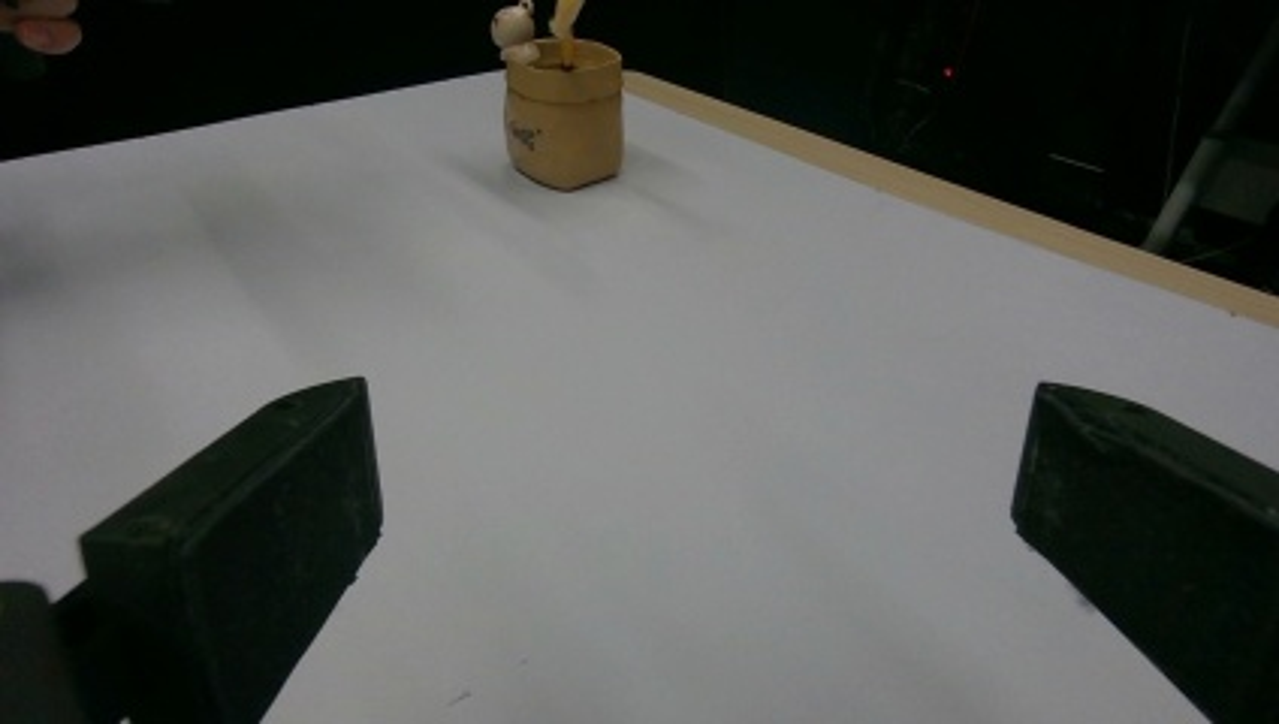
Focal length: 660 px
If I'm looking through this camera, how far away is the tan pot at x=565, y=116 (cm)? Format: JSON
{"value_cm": 40.1}

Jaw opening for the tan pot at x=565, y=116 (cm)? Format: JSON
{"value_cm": 7.4}

